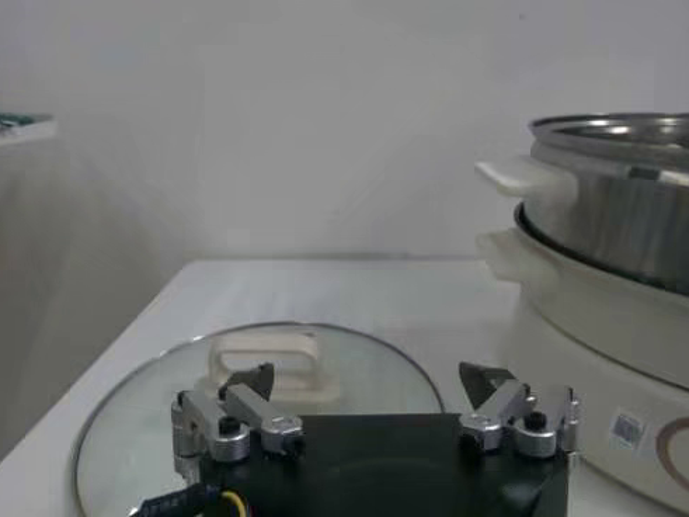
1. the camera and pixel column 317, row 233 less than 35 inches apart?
Yes
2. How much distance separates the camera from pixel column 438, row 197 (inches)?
25.8
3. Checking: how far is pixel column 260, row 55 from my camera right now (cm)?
59.5
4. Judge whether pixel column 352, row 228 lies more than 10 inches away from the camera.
Yes
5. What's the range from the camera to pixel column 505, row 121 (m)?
0.616
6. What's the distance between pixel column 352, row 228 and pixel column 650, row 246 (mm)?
462
